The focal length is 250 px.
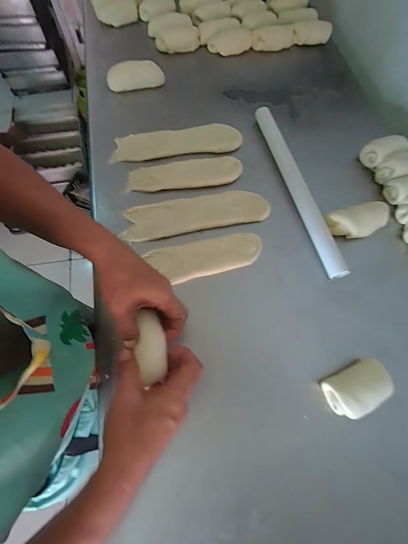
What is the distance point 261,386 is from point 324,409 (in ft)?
0.32

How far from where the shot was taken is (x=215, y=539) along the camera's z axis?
1.034 ft

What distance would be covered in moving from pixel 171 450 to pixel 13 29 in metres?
2.44

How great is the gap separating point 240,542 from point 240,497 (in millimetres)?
43

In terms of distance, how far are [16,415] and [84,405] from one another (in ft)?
0.67

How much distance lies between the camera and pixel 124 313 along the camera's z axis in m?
0.28

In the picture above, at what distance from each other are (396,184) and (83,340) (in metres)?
0.62

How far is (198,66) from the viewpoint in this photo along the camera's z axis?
681mm

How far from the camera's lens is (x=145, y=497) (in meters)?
0.34

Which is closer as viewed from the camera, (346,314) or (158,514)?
(158,514)

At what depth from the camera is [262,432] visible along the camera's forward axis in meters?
0.39

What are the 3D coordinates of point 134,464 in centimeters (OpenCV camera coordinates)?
(-6.3, 17.3, 22.5)

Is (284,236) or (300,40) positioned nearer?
(284,236)

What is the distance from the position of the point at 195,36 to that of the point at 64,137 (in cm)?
129.7

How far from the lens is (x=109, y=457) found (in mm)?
225

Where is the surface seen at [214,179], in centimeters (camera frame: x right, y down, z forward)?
(2.0, -18.6, 50.5)

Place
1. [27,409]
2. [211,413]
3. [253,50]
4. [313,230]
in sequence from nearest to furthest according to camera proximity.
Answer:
1. [27,409]
2. [211,413]
3. [313,230]
4. [253,50]

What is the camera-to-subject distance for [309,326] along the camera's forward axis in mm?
444

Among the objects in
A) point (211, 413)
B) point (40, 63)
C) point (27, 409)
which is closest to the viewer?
point (27, 409)

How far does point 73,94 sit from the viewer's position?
1749 millimetres

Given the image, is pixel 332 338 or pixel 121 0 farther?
pixel 121 0

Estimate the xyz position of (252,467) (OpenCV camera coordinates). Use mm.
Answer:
(70, 282, 363)

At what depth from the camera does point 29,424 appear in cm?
21.3
